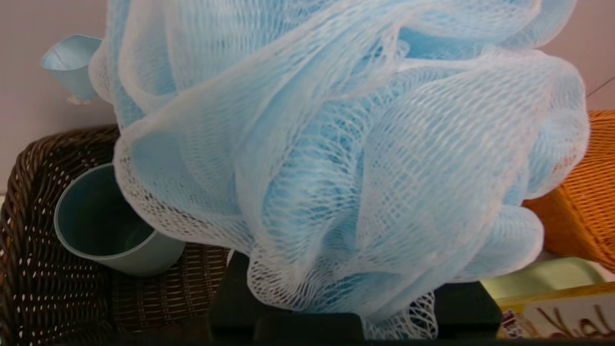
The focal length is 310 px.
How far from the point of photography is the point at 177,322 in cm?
28.7

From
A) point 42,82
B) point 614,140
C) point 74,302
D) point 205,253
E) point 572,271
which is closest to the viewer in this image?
point 42,82

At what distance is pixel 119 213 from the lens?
28.8 cm

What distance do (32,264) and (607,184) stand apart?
2.154ft

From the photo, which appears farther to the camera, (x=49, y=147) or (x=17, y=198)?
(x=49, y=147)

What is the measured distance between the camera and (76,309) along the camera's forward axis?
24.9 cm

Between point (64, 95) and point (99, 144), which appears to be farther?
point (99, 144)

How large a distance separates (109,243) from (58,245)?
0.041 meters

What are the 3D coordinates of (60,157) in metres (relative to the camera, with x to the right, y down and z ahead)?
(-0.204, -0.011, 0.256)

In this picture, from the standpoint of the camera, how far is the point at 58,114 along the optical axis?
9.69 inches

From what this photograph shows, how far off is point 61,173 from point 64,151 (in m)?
0.020

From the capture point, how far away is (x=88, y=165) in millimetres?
272

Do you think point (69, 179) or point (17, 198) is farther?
point (69, 179)

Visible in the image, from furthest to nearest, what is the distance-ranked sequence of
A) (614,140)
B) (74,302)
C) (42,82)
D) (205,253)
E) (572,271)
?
(614,140)
(572,271)
(205,253)
(74,302)
(42,82)

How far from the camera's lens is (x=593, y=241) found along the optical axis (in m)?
0.339

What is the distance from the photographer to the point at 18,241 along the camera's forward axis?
219mm

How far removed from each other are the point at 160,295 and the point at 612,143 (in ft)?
2.031

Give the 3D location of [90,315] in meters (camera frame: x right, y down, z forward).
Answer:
(-0.182, 0.123, 0.261)

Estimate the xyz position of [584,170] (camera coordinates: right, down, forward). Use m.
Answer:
(0.397, 0.000, 0.435)

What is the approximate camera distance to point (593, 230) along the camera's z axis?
34.7cm

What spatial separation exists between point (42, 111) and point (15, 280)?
4.92 inches

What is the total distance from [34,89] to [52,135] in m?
0.049

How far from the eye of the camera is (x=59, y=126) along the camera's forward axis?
0.257 metres
